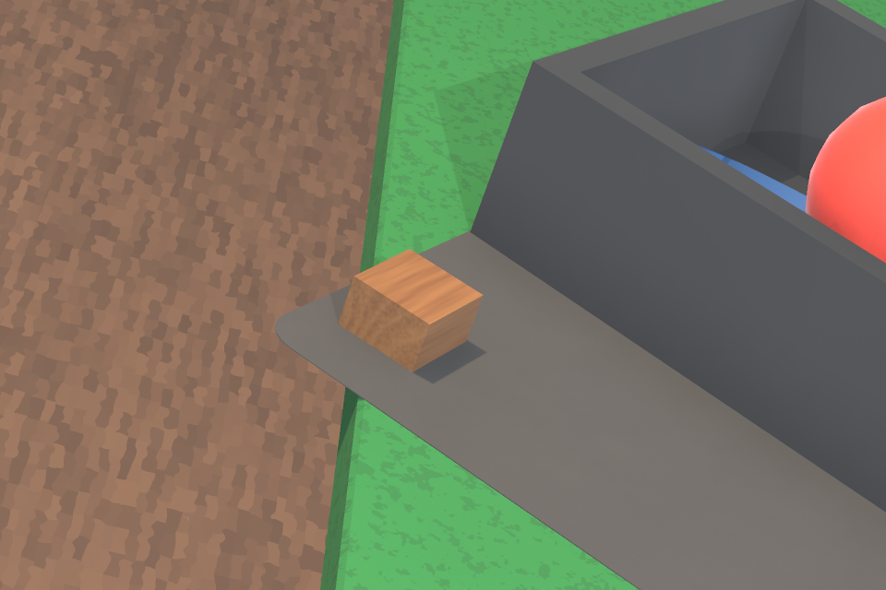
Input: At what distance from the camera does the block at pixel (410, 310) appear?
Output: 84.8 centimeters.
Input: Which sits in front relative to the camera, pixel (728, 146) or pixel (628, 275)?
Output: Pixel (628, 275).
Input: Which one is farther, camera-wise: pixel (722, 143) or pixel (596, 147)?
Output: Pixel (722, 143).
